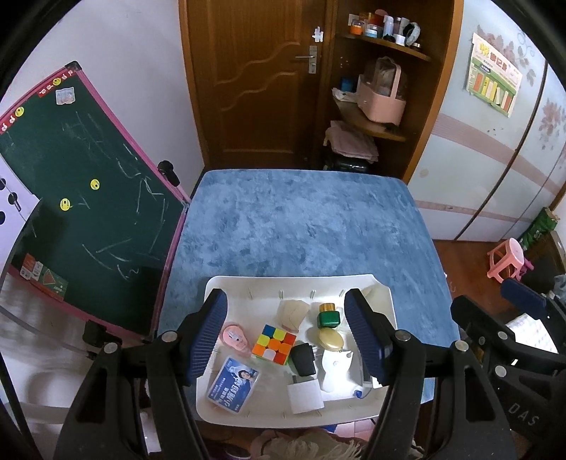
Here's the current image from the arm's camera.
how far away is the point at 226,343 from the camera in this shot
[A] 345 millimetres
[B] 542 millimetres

A

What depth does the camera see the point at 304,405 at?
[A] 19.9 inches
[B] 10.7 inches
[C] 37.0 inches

B

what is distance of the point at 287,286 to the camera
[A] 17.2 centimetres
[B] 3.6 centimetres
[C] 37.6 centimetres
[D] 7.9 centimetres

C

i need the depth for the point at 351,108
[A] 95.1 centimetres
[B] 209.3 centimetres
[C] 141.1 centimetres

A

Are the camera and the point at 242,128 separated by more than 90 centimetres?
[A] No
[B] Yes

B

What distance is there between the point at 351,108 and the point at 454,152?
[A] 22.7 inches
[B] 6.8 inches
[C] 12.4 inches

A

